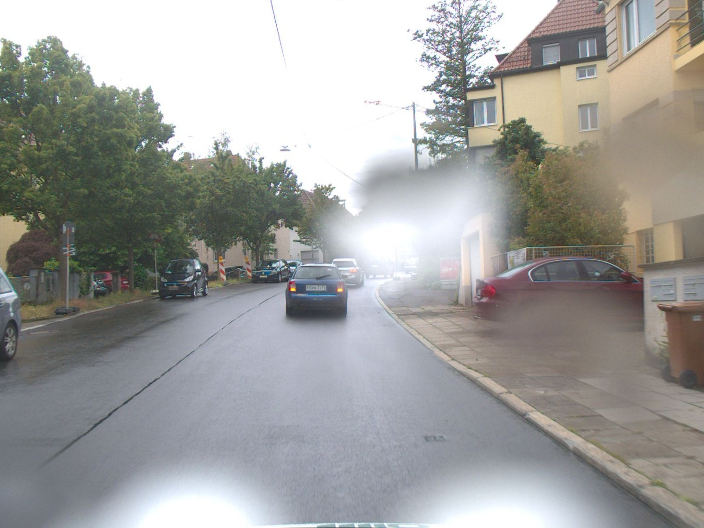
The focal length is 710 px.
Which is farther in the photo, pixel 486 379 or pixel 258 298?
pixel 258 298

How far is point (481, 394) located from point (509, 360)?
218 cm

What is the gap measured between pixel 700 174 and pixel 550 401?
9.56 m

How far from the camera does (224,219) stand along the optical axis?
43.7 metres

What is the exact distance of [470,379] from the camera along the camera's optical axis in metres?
9.37

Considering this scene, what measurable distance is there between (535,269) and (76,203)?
57.1 feet

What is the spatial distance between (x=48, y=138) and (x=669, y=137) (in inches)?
684

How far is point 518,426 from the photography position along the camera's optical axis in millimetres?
6657

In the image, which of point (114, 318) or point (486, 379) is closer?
point (486, 379)

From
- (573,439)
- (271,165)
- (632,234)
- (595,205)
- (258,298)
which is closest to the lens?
(573,439)

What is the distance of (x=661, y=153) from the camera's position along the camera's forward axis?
16334 mm

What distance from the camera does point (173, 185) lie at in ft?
94.5

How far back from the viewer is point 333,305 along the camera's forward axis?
18924 mm

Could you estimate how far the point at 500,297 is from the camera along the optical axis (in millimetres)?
13657

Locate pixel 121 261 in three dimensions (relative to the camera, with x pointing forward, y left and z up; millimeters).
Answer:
(39026, 12743, 144)

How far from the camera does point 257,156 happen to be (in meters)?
56.3

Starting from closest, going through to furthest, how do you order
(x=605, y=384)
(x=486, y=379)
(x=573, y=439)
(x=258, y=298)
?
(x=573, y=439) < (x=605, y=384) < (x=486, y=379) < (x=258, y=298)

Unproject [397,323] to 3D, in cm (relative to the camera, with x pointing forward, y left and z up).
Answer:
(1748, -113, -139)

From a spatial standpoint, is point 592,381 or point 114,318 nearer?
point 592,381

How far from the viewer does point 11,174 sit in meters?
21.2

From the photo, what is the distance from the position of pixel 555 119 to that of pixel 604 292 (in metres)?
34.6

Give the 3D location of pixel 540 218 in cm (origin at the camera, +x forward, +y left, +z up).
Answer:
(1669, -441, 102)

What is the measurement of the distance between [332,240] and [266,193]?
18362mm
